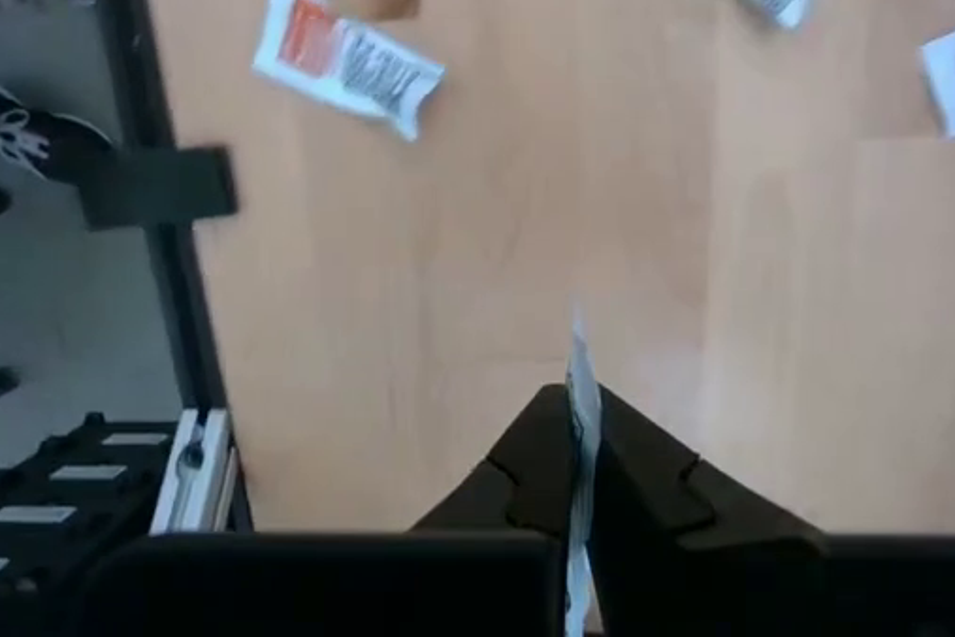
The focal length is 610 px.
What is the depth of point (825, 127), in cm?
19.6
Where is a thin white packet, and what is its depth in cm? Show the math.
Pixel: (326, 55)
Endpoints: (265, 19), (424, 98)
Apparent size = sqrt((424 - 265)**2 + (98 - 19)**2) = 178 px
Physical size ~ 5.8 cm
Depth = focal length * physical size / apparent size = 610 * 5.8 / 178 = 19.9 cm
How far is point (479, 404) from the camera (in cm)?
23.3
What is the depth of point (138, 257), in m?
0.227
